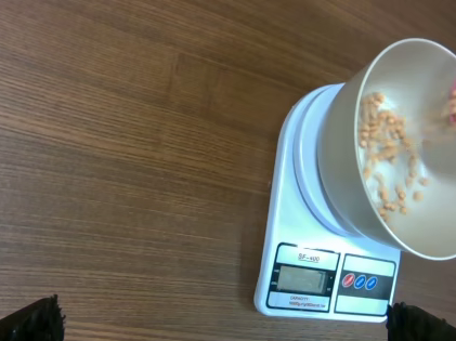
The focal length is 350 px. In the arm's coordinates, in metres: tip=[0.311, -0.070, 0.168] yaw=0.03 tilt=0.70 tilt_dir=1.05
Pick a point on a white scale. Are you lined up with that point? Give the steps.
White scale: at (327, 272)
Going straight down, the gripper lands at: (131, 269)
Offset right in the picture: about 0.167 m
Offset up in the picture: about -0.005 m
Picture right, in the arm's axes = (cos(yaw), sin(yaw)) = (cos(0.03), sin(0.03)) = (1.000, 0.030)
Picture up, in the arm's axes = (-sin(yaw), cos(yaw)) = (-0.030, 1.000)
Move = offset right * picture right + offset up * picture up = 0.167 * (1.000, 0.030) + (-0.005) * (-0.030, 1.000) = (0.167, 0.000) m
Goal = tip + move = (0.311, -0.070) + (0.167, 0.000) = (0.478, -0.070) m
Length of the move = sqrt(0.167^2 + 0.000^2) = 0.167 m
Lined up (within 0.02 m)? 0.167 >= 0.02, so no
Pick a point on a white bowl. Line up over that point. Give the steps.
White bowl: at (414, 69)
Going straight down, the gripper lands at: (131, 269)
Offset right in the picture: about 0.207 m
Offset up in the picture: about 0.164 m
Picture right, in the arm's axes = (cos(yaw), sin(yaw)) = (cos(0.03), sin(0.03)) = (1.000, 0.030)
Picture up, in the arm's axes = (-sin(yaw), cos(yaw)) = (-0.030, 1.000)
Move = offset right * picture right + offset up * picture up = 0.207 * (1.000, 0.030) + 0.164 * (-0.030, 1.000) = (0.202, 0.170) m
Goal = tip + move = (0.311, -0.070) + (0.202, 0.170) = (0.513, 0.100) m
Length of the move = sqrt(0.202^2 + 0.170^2) = 0.264 m
Lined up before the move (within 0.02 m)? 0.264 >= 0.02, so no
